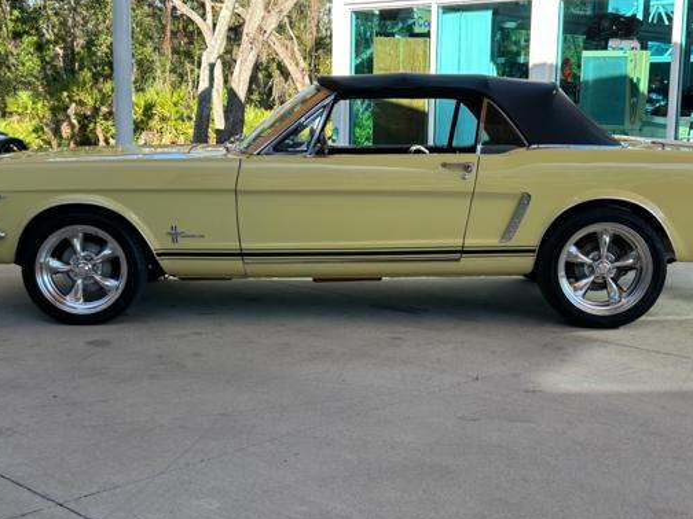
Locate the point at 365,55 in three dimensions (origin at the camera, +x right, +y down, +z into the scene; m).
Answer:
(0.30, -3.26, 14.20)

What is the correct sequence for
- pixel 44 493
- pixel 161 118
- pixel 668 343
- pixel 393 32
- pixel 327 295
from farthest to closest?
pixel 161 118
pixel 393 32
pixel 327 295
pixel 668 343
pixel 44 493

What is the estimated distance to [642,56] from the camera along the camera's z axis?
39.1 ft

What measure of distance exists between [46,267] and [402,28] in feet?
30.3

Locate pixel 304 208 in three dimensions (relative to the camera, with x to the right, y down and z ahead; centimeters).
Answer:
(-27, -33, 577)

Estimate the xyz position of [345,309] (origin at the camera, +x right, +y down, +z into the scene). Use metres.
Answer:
(0.00, 0.36, 6.50)

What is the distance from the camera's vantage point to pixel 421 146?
616cm

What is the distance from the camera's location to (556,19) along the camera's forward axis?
40.6 ft

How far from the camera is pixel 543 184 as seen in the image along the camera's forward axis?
226 inches

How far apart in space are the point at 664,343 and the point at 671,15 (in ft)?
24.0

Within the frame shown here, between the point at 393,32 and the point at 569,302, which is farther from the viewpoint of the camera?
the point at 393,32

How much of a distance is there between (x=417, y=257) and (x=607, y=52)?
7.61 meters

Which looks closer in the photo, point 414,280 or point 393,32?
point 414,280

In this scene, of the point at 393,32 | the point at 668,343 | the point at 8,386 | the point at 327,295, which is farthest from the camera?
the point at 393,32

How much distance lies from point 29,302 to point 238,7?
27.9 m

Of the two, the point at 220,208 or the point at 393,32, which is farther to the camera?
the point at 393,32

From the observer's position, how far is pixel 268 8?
105 feet

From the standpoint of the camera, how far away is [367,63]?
46.6 ft

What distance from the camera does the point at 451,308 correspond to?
6.57m

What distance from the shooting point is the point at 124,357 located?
17.3 ft

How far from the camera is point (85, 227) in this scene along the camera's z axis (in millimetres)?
5890

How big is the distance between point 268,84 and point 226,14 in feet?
51.4

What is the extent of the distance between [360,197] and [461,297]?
1.60 m
